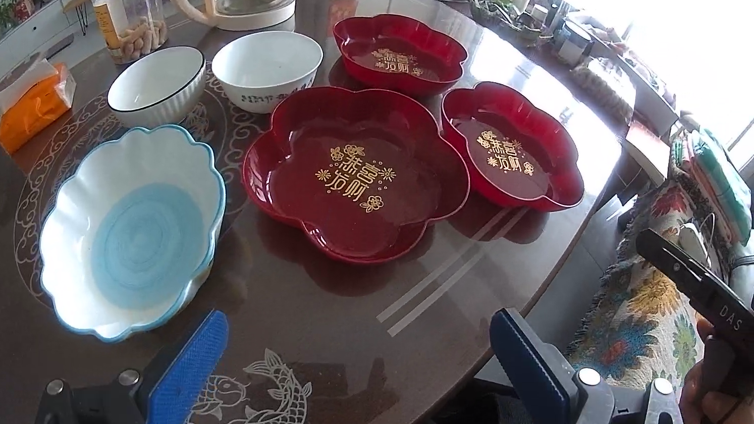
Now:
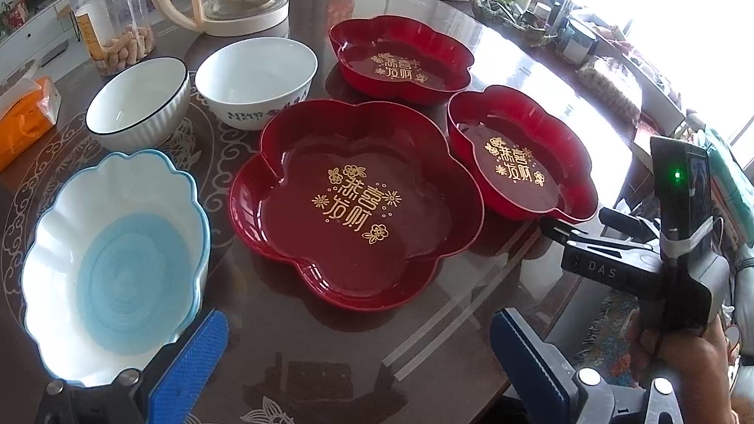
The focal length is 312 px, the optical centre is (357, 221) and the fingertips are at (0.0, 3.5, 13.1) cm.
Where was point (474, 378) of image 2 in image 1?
[461, 337]
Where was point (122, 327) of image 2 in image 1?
[136, 284]
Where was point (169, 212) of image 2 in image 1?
[185, 182]
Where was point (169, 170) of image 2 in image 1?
[189, 143]
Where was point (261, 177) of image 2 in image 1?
[270, 152]
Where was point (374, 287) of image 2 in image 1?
[371, 248]
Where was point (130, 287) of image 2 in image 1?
[145, 249]
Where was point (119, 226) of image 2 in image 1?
[137, 195]
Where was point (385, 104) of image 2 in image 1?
[384, 92]
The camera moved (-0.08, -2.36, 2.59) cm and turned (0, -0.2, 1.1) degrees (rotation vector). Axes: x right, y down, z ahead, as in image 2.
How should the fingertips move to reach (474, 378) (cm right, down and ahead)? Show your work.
In image 1: (461, 337)
Lens distortion: too large to triangulate
Depth ≈ 19.2 cm
Right of the camera ≈ 8.4 cm
Down from the camera ≈ 11.3 cm
Offset = (right, down, depth) - fingertips = (8.4, 11.3, 19.2) - (0.0, 3.5, 13.1) = (8.4, 7.8, 6.1) cm
Between the fingers? no
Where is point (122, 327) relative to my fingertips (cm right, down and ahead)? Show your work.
In image 1: (136, 284)
Lens distortion: too large to triangulate
Depth ≈ 16.7 cm
Right of the camera ≈ -16.9 cm
Down from the camera ≈ 7.6 cm
Offset = (right, down, depth) - fingertips = (-16.9, 7.6, 16.7) - (0.0, 3.5, 13.1) = (-16.9, 4.1, 3.6) cm
Between the fingers? no
